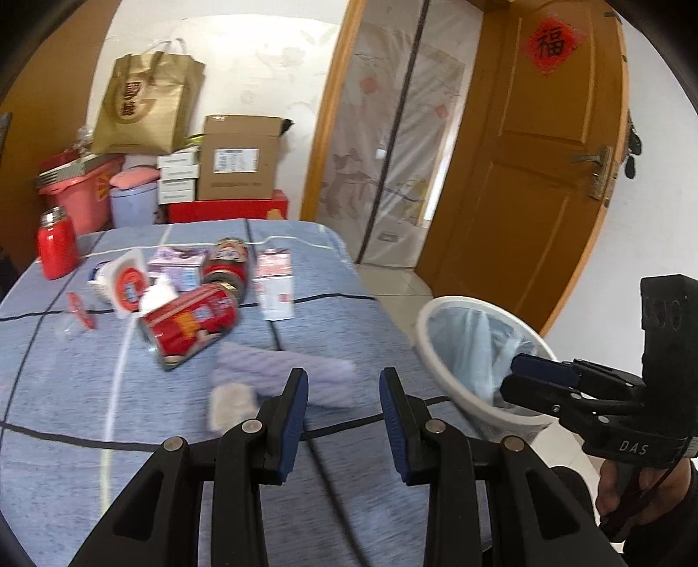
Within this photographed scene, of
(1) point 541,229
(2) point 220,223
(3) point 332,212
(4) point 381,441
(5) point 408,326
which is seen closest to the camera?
(4) point 381,441

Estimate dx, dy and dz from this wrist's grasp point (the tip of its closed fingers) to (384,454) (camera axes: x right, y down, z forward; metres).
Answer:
(0.028, 0.073, 0.040)

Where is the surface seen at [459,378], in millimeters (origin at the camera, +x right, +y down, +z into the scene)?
(201, 131, 433)

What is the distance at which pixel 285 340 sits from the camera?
9.94 inches

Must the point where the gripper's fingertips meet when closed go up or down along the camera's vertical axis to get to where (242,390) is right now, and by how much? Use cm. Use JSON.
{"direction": "down", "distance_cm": 2.2}

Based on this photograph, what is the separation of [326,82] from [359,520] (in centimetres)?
110.0

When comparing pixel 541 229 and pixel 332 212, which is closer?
pixel 541 229

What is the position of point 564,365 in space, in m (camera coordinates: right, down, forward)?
(0.163, 0.045, 0.148)

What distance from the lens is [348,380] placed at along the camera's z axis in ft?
0.643

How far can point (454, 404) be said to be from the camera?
23.3 cm

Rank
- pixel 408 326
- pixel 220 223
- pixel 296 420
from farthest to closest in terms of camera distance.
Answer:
pixel 408 326 > pixel 220 223 > pixel 296 420

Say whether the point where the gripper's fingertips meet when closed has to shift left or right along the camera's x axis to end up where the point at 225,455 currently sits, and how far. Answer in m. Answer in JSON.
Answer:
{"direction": "left", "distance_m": 0.034}

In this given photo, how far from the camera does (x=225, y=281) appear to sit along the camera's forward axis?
0.259m

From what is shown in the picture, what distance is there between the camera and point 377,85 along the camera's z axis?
0.965 meters

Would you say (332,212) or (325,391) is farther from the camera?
(332,212)

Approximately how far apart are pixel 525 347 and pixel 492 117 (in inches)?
47.10

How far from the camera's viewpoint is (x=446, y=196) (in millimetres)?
1355

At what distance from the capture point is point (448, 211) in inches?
52.93

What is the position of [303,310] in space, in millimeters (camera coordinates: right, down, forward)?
(-47, 6, 294)

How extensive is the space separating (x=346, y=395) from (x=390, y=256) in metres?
1.495

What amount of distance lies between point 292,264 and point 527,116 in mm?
1114

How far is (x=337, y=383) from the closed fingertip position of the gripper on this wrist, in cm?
6.8

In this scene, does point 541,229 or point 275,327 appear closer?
point 275,327

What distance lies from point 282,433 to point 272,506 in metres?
0.100

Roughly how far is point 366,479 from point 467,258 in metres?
1.203

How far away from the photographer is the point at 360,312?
1.013 ft

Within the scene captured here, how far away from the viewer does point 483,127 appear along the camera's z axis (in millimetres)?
1009
